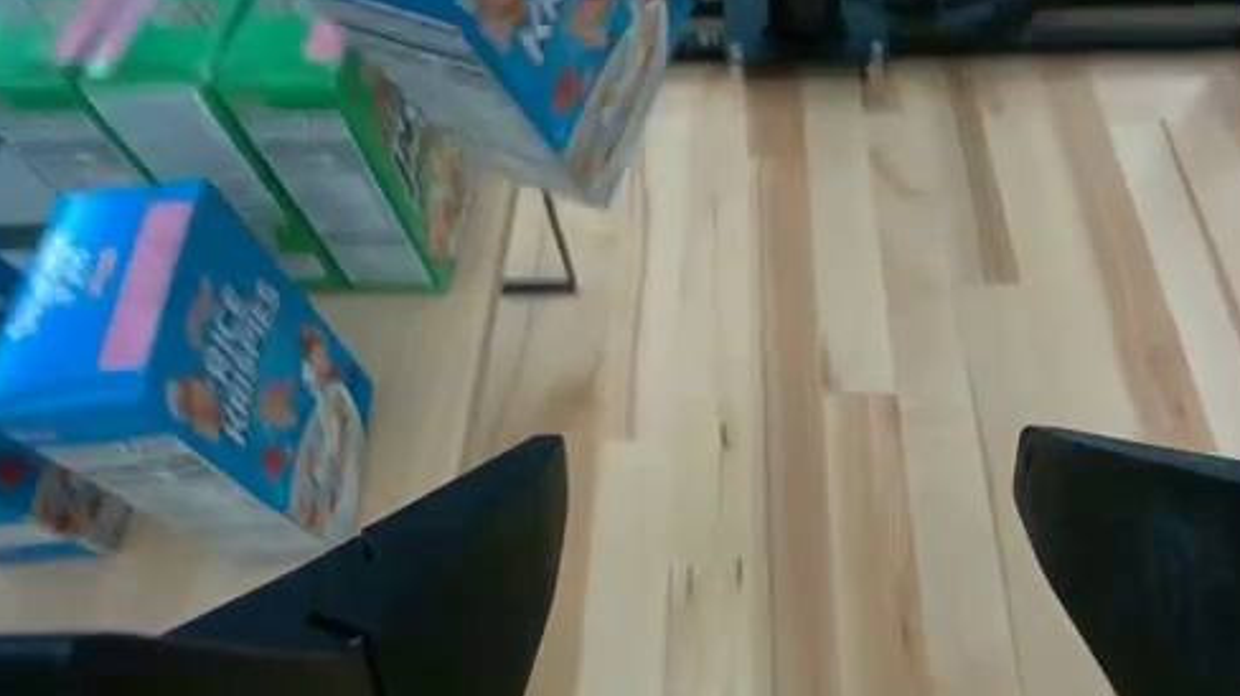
With the gripper opened to 0.04 m, will the blue cereal box at x=174, y=374 fit between the fingers?
A) Yes
B) No
B
If you stretched a string from the green cereal box at x=13, y=67 straight to the blue cereal box at x=174, y=374, how long would it be?
A) 0.145 m
B) 0.073 m
A
Camera-wise, the green cereal box at x=13, y=67 or the blue cereal box at x=174, y=374, which is closer?
A) the green cereal box
B) the blue cereal box
B
